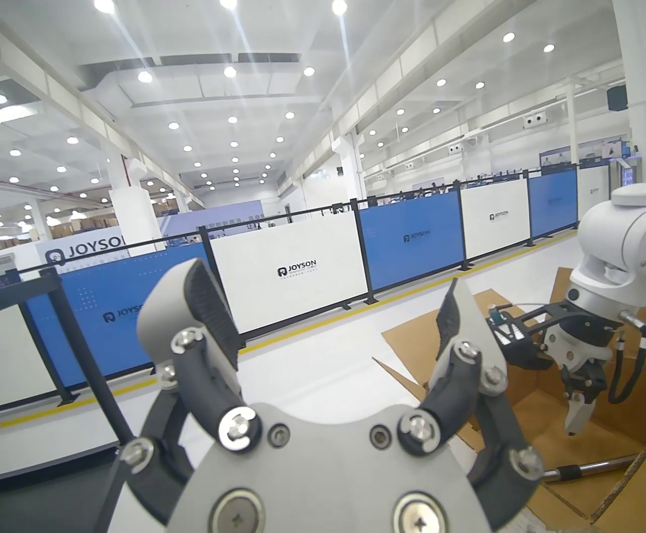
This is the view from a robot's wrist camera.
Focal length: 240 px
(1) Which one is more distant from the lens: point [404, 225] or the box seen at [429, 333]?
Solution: point [404, 225]
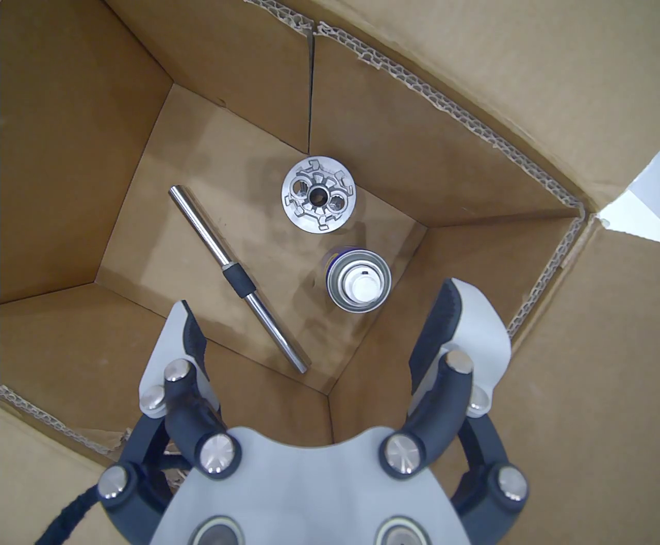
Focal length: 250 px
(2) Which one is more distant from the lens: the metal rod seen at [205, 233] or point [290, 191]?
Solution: metal rod seen at [205, 233]
